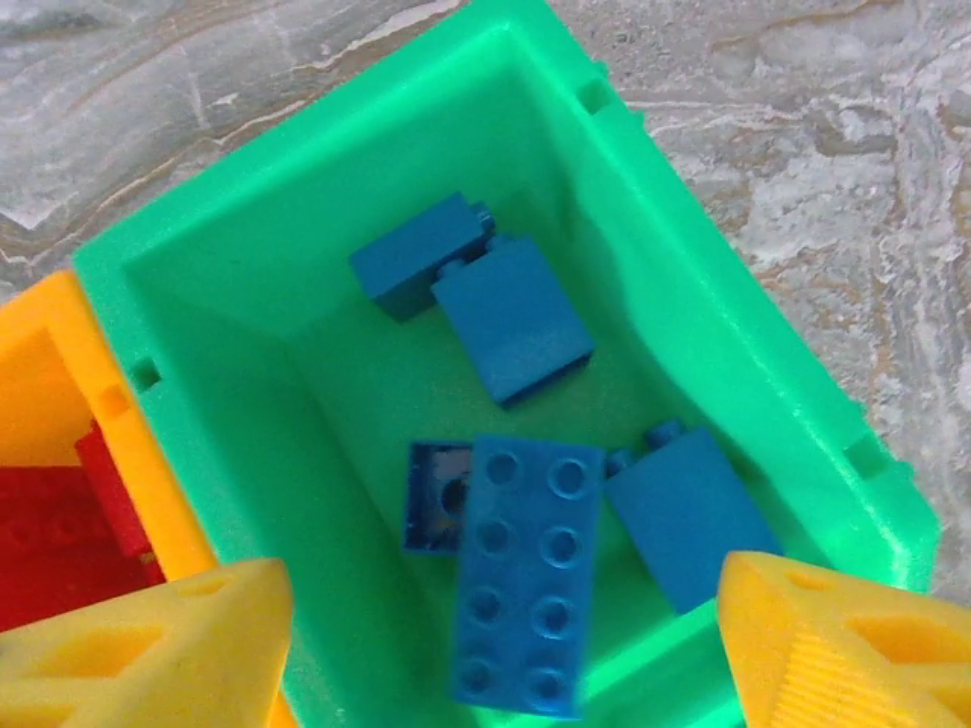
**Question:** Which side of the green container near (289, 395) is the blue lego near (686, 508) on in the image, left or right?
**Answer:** right

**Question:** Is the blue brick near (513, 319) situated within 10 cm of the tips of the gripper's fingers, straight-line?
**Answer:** yes

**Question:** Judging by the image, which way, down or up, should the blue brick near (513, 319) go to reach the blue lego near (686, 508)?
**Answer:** down

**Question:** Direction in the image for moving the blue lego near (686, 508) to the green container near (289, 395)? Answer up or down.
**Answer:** up

